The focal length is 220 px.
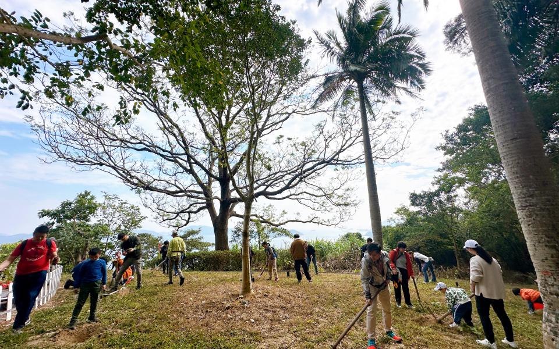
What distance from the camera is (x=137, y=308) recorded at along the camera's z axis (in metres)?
5.70

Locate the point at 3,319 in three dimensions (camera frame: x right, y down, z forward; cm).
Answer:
(-599, 315, 487)

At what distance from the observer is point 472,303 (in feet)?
22.9

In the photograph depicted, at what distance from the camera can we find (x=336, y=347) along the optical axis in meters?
3.94

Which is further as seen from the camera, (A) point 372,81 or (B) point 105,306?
(A) point 372,81

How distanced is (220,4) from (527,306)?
11.7m

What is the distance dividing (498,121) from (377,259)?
3.25 meters

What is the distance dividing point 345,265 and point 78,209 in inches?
568

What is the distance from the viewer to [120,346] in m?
3.80

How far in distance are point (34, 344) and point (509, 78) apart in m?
9.23

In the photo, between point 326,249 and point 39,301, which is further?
point 326,249

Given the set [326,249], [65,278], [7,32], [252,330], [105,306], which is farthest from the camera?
[326,249]

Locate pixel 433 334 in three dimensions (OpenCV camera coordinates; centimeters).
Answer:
(308, 320, 450)

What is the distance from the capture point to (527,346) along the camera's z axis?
4129 mm

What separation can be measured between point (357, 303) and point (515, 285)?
30.6ft

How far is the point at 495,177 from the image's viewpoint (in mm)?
11578

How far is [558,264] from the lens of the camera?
10.6 ft

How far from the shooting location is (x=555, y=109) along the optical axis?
349 inches

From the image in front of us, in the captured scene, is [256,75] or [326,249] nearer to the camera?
[256,75]

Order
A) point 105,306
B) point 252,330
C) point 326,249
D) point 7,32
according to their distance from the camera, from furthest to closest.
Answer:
point 326,249
point 105,306
point 252,330
point 7,32

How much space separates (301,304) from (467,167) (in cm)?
1118

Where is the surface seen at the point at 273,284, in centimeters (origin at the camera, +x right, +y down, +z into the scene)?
(-24, 428, 877)

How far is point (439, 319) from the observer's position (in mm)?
5031
